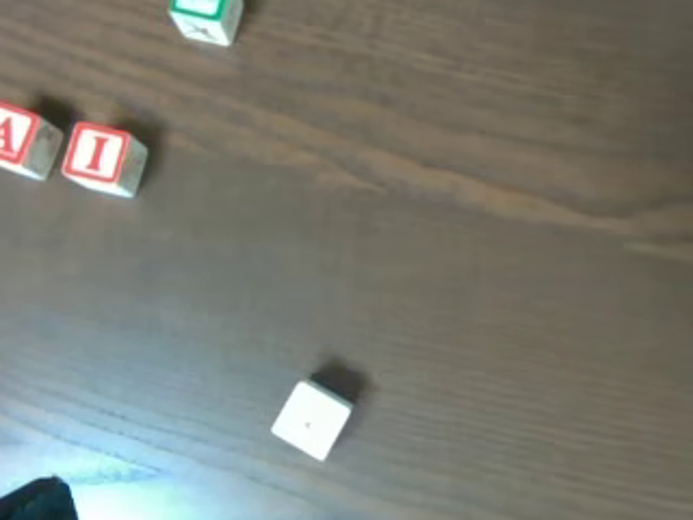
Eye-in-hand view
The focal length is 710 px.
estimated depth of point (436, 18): 0.419 metres
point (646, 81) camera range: 0.406 metres
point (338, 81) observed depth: 0.417 metres
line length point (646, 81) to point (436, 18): 0.131 metres
